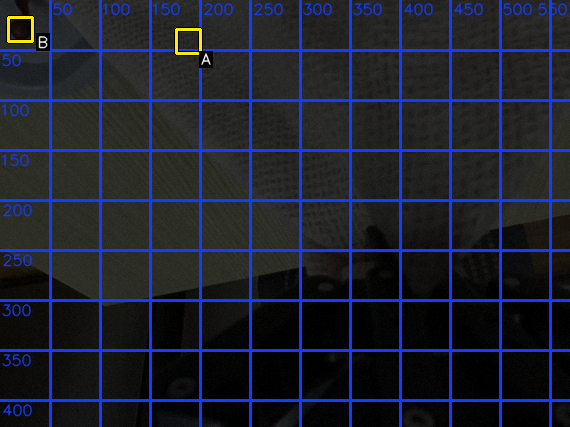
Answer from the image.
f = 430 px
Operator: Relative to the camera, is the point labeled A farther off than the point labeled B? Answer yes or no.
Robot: no
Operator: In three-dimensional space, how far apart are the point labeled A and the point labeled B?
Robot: 6.7 inches
